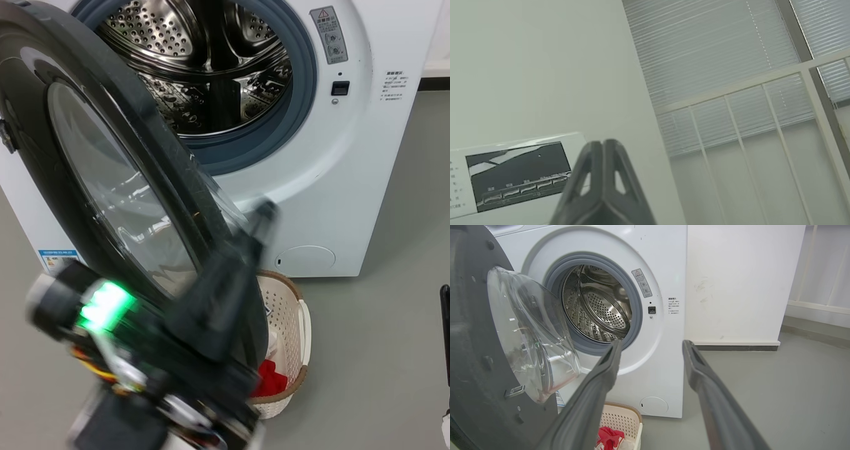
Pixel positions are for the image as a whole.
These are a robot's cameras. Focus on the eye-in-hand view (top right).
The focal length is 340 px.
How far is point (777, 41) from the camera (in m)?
1.541
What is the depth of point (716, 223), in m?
1.693
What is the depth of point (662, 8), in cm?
169.6
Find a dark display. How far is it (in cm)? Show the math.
Position in the image: (518, 173)
Endpoints: (514, 148), (526, 201)
Apparent size = √((526 − 514)² + (201 − 148)²) = 54 px
Actual size ≈ 8.1 cm
Depth = focal length × actual size / apparent size = 340 × 8.1 / 54 = 51.0 cm
